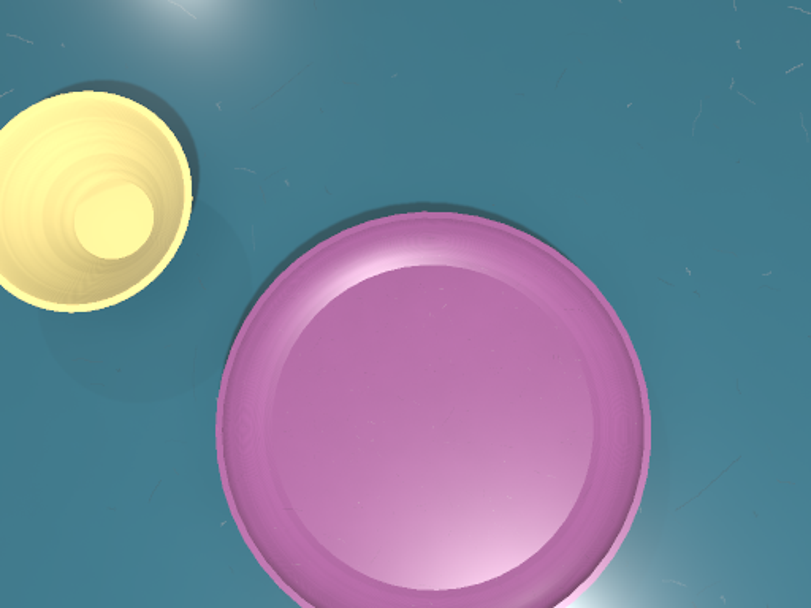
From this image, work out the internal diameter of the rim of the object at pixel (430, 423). approximately 22.9 cm
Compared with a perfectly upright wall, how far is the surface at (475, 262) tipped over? approximately 67°
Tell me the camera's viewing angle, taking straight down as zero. approximately 8°
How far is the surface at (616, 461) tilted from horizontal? approximately 30°
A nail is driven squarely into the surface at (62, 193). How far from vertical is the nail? approximately 52°
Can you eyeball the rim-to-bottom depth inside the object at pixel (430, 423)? approximately 1.7 cm
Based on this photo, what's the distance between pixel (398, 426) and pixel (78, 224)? approximately 22.5 cm
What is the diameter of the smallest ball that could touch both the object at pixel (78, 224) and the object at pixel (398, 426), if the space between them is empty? approximately 5.2 cm
